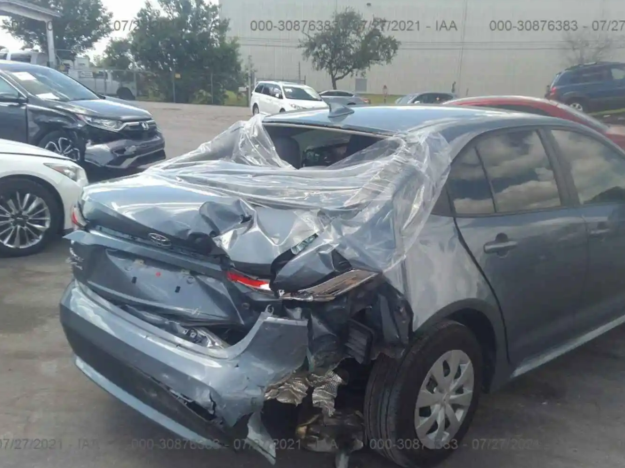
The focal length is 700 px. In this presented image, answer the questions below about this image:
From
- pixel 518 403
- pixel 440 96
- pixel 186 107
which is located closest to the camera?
pixel 518 403

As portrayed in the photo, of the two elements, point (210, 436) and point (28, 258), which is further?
point (28, 258)

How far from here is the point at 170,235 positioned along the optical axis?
3009 mm

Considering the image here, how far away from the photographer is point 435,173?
10.8ft

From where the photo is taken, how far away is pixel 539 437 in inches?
143

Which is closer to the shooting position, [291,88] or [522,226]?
[522,226]

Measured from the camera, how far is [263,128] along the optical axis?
4.24 m

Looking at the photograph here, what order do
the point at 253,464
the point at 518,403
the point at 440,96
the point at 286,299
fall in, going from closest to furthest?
the point at 286,299
the point at 253,464
the point at 518,403
the point at 440,96

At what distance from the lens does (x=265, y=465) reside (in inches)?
132

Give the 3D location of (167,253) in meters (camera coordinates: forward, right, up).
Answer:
(3.09, -0.63, -0.08)

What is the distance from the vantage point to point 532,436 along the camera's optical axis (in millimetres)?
3634

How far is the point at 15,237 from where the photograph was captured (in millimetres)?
6605

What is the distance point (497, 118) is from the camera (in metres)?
3.87

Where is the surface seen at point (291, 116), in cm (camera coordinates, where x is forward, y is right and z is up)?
(427, -12, 70)

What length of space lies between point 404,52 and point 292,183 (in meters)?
45.0

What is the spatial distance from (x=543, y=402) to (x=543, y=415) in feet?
0.52

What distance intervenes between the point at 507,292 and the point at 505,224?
35 centimetres

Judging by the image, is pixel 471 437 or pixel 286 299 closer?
pixel 286 299

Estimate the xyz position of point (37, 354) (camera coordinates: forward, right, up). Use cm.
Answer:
(459, -176, -78)

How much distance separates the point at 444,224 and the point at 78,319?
1.81 m

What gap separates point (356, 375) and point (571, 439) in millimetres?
1346

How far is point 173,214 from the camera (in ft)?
10.1

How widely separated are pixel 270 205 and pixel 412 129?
0.95m
